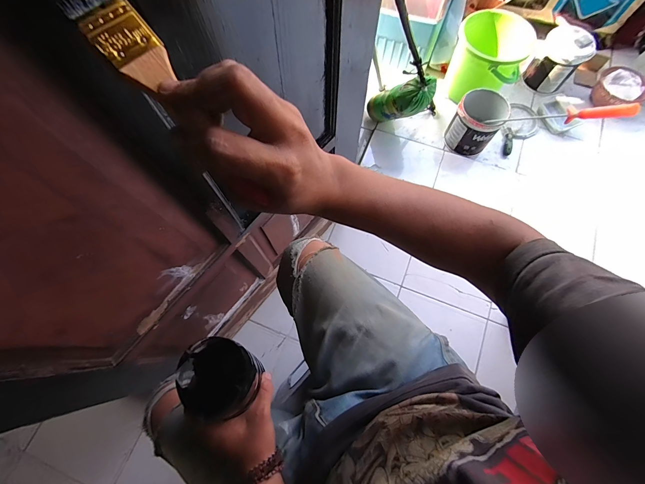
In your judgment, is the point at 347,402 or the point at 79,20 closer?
the point at 79,20

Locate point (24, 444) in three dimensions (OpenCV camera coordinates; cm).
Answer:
(-86.8, 58.9, 86.7)

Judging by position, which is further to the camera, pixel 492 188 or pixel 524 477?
pixel 492 188

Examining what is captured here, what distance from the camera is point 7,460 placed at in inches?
34.37

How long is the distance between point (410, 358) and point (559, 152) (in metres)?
1.352

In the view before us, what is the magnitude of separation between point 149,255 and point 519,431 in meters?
0.449

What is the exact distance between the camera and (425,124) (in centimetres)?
129.0

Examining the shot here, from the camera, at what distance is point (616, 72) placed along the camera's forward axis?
128.3 centimetres

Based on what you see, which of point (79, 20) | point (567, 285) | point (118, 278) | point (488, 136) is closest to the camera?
point (79, 20)

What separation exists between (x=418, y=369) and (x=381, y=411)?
0.083m

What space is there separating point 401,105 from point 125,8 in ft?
3.290

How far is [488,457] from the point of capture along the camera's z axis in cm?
22.9

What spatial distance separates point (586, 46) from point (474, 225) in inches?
59.35

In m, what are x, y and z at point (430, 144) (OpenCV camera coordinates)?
(0.452, -0.406, 1.245)

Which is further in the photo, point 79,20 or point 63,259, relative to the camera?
point 63,259

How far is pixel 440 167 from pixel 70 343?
1272 millimetres

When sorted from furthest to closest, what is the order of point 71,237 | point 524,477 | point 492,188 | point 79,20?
point 492,188 → point 71,237 → point 524,477 → point 79,20

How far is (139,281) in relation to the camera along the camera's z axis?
426mm

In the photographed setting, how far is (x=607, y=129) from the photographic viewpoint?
1290 mm

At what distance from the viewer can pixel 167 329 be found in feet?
1.878

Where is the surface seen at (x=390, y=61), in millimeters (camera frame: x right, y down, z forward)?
(303, -807, 1334)

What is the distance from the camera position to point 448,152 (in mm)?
1195

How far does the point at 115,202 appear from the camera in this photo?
1.018 ft
